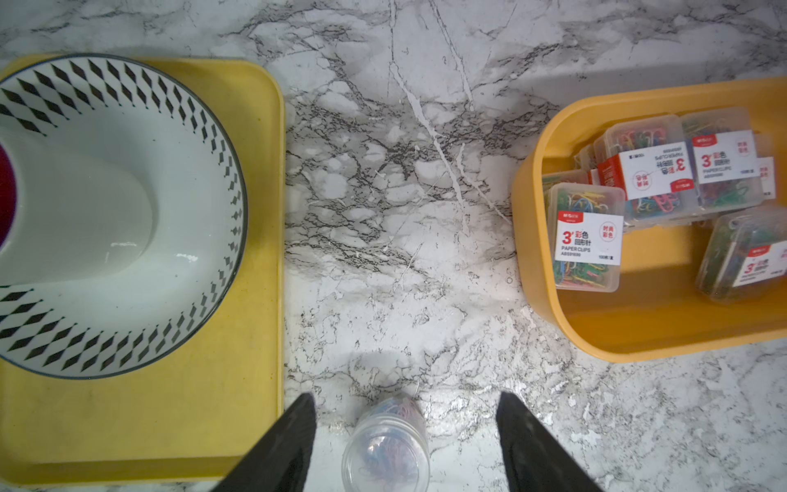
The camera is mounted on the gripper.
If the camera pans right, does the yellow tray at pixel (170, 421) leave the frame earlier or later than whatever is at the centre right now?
earlier
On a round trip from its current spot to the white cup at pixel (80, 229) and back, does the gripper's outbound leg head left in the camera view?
yes
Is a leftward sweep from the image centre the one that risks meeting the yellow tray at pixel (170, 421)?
yes
